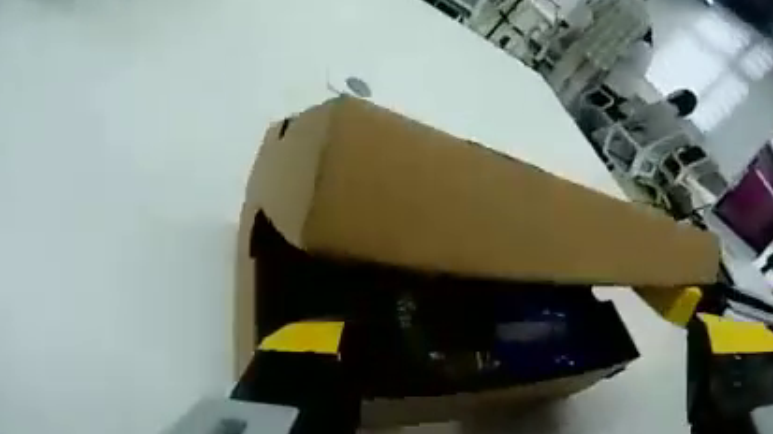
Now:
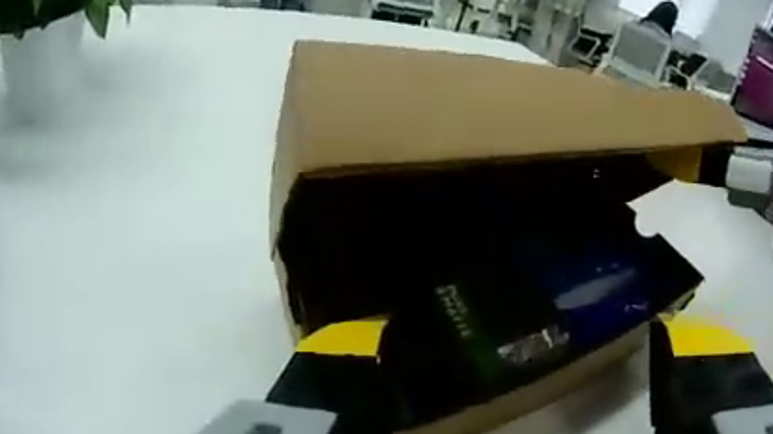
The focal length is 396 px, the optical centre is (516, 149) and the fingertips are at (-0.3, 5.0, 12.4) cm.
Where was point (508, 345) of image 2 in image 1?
[440, 352]
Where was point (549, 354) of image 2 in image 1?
[476, 376]
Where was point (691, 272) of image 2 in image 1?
[630, 347]
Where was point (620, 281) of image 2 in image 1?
[561, 331]
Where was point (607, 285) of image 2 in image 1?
[547, 330]
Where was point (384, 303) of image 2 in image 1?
[343, 297]
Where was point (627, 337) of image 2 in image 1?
[552, 386]
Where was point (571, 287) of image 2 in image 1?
[515, 320]
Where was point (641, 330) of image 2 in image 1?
[566, 383]
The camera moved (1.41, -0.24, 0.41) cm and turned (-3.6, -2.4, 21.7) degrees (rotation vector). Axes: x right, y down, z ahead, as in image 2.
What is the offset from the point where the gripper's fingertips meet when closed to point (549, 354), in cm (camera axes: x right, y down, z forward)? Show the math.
In image 1: (476, 376)
Lens distortion: too large to triangulate
Estimated depth ~ 21.8 cm
Right of the camera ~ 2.0 cm
Down from the camera ~ 12.5 cm
Offset = (right, down, depth) - fingertips = (2.0, 12.5, 21.8) - (-0.3, 5.0, 12.4) = (2.3, 7.5, 9.4) cm
If I closed now, would that point be between the fingertips? no
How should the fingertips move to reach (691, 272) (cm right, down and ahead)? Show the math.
In image 1: (630, 347)
Lens distortion: too large to triangulate
Estimated depth ~ 29.7 cm
Right of the camera ~ 14.6 cm
Down from the camera ~ 10.3 cm
Offset = (right, down, depth) - fingertips = (14.6, 10.3, 29.7) - (-0.3, 5.0, 12.4) = (14.9, 5.3, 17.3) cm
If I closed now, would that point be between the fingertips? no
